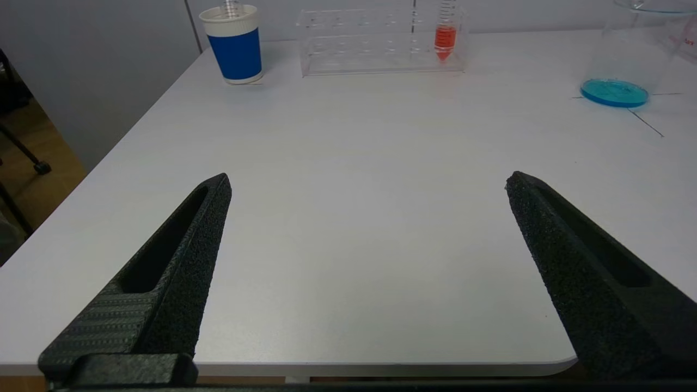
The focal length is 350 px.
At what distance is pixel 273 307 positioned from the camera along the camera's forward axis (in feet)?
0.796

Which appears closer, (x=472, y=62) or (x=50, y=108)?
(x=472, y=62)

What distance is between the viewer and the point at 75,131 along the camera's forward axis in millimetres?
874

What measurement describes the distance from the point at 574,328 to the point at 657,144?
386 millimetres

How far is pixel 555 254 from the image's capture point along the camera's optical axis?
0.094 m

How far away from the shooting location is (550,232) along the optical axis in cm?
9.7

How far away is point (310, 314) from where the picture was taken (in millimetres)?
237

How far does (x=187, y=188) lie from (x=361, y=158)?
178 millimetres

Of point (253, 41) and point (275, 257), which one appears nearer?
point (275, 257)

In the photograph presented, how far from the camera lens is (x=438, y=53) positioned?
51.8 centimetres

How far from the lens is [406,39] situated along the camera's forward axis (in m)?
0.526

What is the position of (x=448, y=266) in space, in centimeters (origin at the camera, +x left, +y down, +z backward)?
(-7.7, 5.4, -26.0)

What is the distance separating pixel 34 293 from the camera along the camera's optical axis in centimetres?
26.3

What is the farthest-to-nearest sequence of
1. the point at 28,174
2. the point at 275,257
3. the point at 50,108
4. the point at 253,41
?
the point at 28,174, the point at 50,108, the point at 253,41, the point at 275,257

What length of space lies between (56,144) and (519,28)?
2.539m

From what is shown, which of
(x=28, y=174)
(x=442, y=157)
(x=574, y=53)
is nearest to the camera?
(x=442, y=157)

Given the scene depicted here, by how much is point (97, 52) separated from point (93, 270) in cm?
65.7

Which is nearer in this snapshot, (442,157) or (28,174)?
(442,157)

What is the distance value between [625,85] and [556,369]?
364 mm

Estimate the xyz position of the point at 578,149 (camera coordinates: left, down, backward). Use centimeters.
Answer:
(-23.9, -4.5, -35.7)

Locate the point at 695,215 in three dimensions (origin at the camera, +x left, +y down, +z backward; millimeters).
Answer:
(-284, 18, -282)

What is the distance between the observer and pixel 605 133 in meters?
0.378
